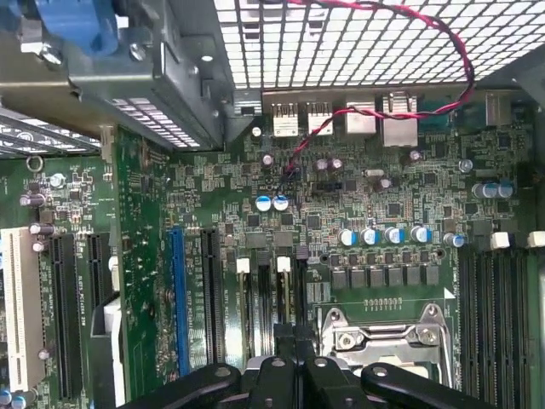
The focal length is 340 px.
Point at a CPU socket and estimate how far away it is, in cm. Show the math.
Position in the image: (387, 333)
Endpoints: (321, 343), (450, 343)
Apparent size = 450 - 321 = 129 px
Physical size ≈ 7.4 cm
Distance from the camera = focal length · physical size / apparent size = 340 · 7.4 / 129 = 19.5 cm
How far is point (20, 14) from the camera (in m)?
0.075
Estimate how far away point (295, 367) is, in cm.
11.2
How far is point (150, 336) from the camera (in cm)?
14.1
